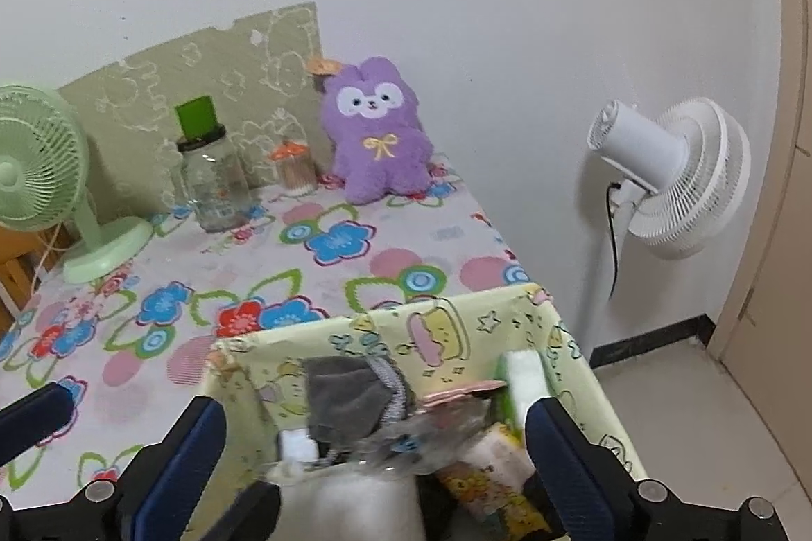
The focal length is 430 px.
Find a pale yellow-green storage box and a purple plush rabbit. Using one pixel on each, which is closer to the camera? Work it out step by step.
Pale yellow-green storage box: pixel (445, 343), depth ≈ 24.4 cm
Purple plush rabbit: pixel (383, 149), depth ≈ 53.5 cm
Depths: 24.4 < 53.5
Answer: pale yellow-green storage box
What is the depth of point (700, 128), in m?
0.484
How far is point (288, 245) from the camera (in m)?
0.508
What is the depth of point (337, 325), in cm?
23.3
